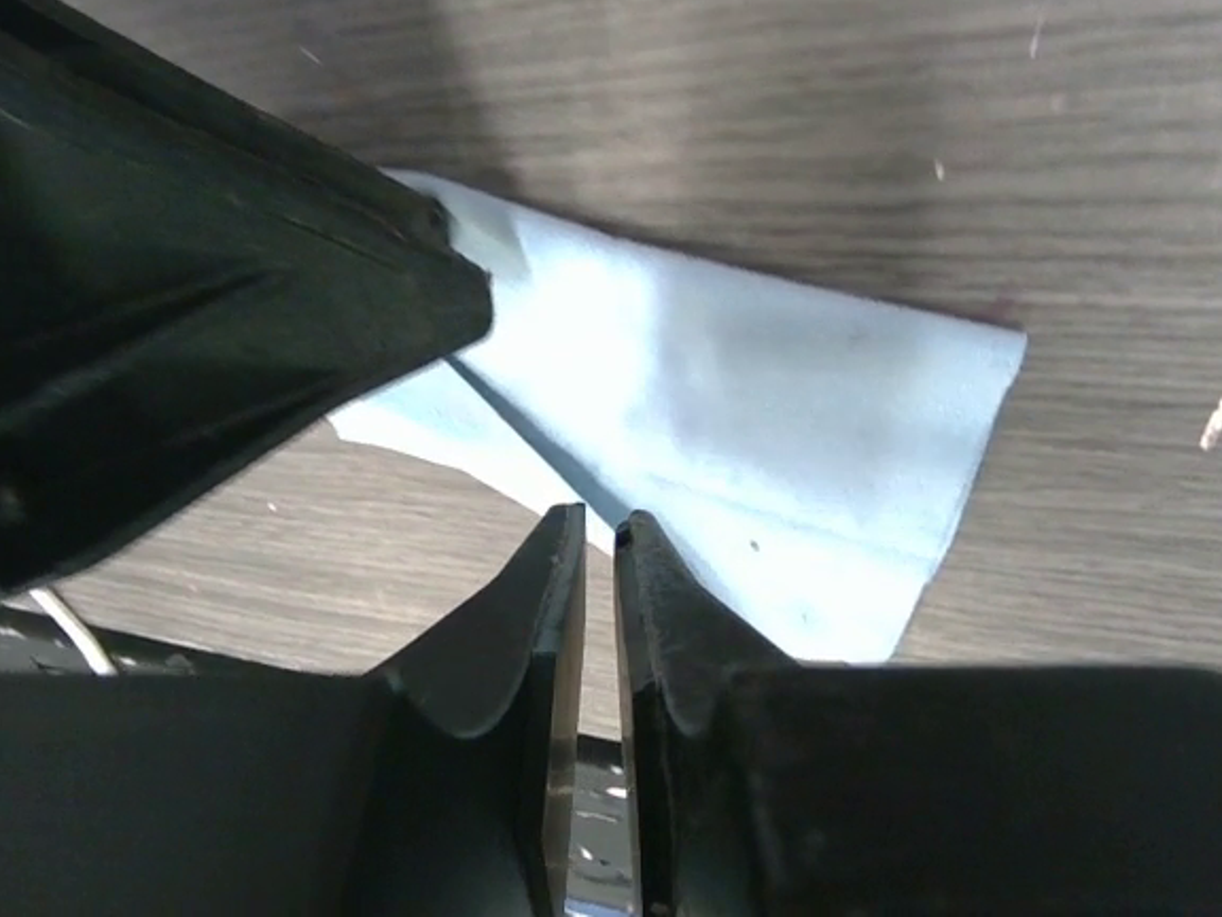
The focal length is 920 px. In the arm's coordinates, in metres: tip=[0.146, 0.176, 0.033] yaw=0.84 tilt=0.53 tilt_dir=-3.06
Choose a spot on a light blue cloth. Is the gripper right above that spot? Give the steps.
Light blue cloth: pixel (758, 406)
Going straight down, the gripper lands at: (648, 455)
Error right in the image ~ 0.019 m
Error up in the image ~ 0.015 m
Image right, in the arm's axes = (cos(yaw), sin(yaw)) = (cos(0.84), sin(0.84)) = (0.667, 0.745)
Image up, in the arm's axes = (-sin(yaw), cos(yaw)) = (-0.745, 0.667)
Move = error right * image right + error up * image up = 0.019 * (0.667, 0.745) + 0.015 * (-0.745, 0.667) = (0.001, 0.024) m
New position = tip + move = (0.146, 0.176) + (0.001, 0.024) = (0.147, 0.200) m
Distance to move = sqrt(0.001**2 + 0.024**2) = 0.024 m
Lined up (within 0.02 m)? 0.024 >= 0.02, so no
